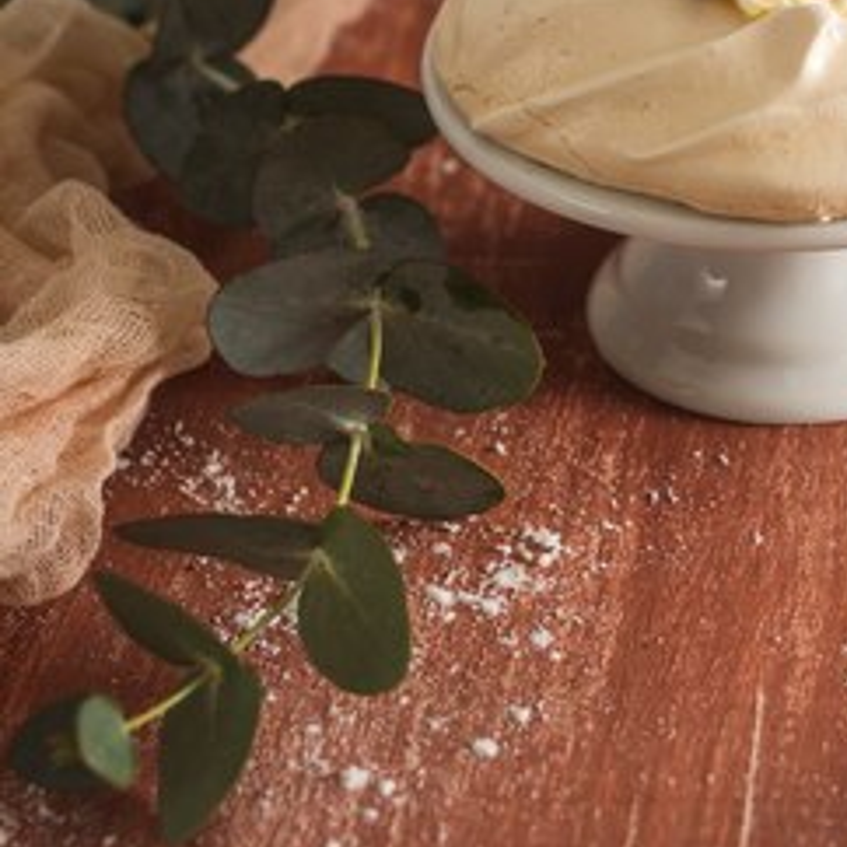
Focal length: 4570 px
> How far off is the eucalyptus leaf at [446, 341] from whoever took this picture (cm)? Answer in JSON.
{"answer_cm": 95.7}
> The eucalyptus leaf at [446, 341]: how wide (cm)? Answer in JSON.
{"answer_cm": 2.8}
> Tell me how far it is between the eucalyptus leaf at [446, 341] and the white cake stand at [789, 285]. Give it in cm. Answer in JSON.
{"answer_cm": 8.1}
